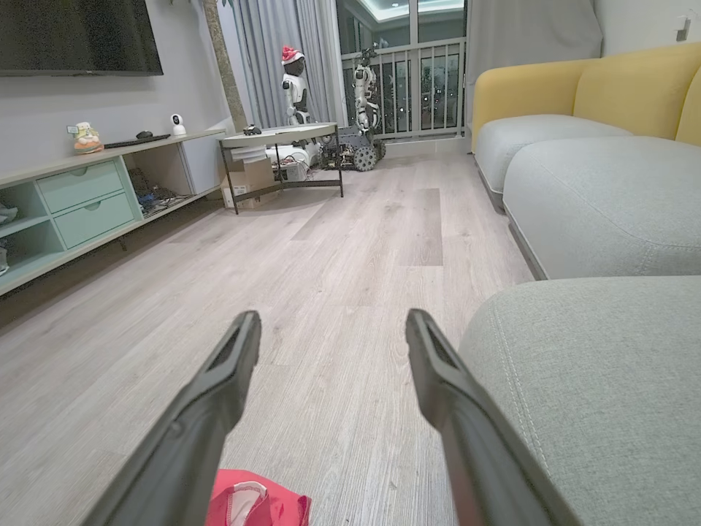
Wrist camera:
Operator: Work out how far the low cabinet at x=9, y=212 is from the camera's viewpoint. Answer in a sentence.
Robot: The range from the camera to the low cabinet at x=9, y=212 is 130.4 cm.
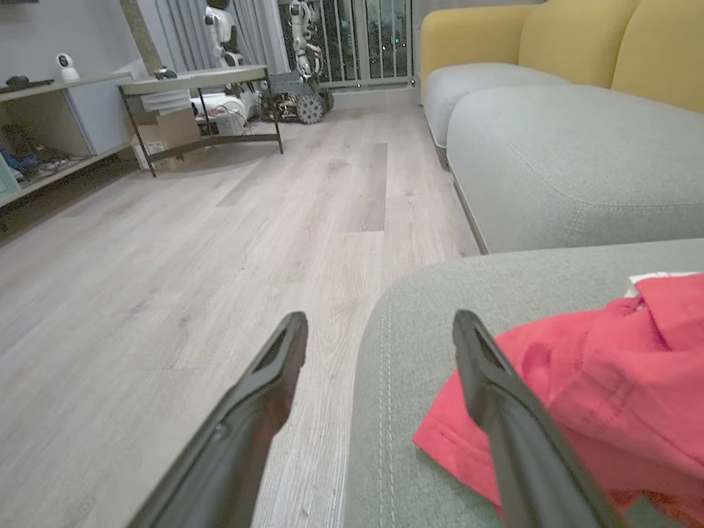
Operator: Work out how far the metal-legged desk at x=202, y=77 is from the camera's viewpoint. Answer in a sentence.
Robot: The range from the camera to the metal-legged desk at x=202, y=77 is 188.4 cm.
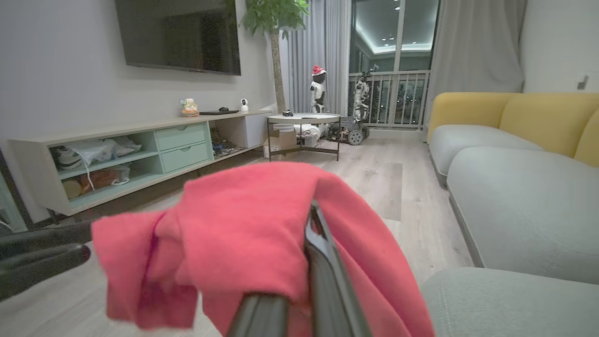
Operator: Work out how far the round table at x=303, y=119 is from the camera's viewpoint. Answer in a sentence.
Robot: The range from the camera to the round table at x=303, y=119 is 230.1 cm.
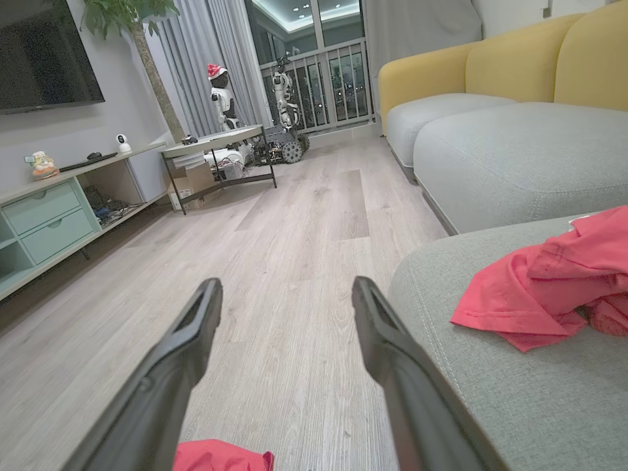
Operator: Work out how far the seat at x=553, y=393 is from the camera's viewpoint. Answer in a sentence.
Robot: The range from the camera to the seat at x=553, y=393 is 27.3 cm.
